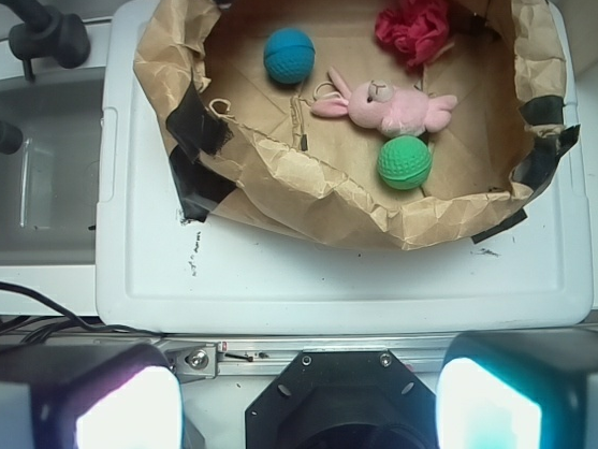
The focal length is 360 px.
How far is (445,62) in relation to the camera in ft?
1.07

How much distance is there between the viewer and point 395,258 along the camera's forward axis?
1.059 feet

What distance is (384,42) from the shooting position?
13.22 inches

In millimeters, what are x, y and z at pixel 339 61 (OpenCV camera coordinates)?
(39, -155, 340)

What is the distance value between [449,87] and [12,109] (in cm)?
45.7

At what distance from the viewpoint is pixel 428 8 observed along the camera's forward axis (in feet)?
1.01

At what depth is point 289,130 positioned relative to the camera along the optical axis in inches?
13.04

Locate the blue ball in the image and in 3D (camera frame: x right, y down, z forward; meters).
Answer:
(289, 56), at (-0.008, -0.148, 0.313)

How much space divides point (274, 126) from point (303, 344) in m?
0.20

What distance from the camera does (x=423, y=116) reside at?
0.31m

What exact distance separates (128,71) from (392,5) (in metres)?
0.27

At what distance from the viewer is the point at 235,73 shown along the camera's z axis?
13.44 inches

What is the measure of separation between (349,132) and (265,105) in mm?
83

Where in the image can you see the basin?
(52,180)

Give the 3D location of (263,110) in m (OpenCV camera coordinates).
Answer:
(-0.033, -0.108, 0.336)

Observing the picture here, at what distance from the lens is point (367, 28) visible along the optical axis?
0.34 meters
